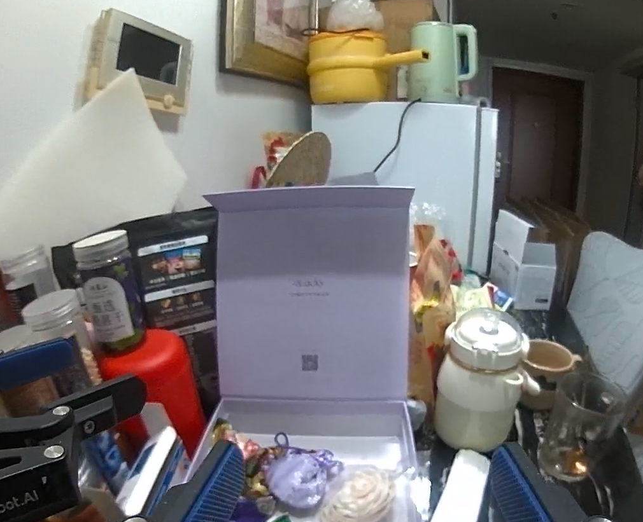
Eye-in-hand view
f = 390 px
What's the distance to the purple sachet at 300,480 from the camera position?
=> 33.9 cm
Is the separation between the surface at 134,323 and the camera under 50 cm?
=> yes
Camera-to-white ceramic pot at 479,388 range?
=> 36.3 cm
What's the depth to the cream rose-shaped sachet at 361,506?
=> 30.4 cm
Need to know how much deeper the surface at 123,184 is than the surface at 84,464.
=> 27.4 cm
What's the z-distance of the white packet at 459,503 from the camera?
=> 30.8 cm
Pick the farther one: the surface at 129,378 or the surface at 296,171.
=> the surface at 296,171
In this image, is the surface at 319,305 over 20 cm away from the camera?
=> yes
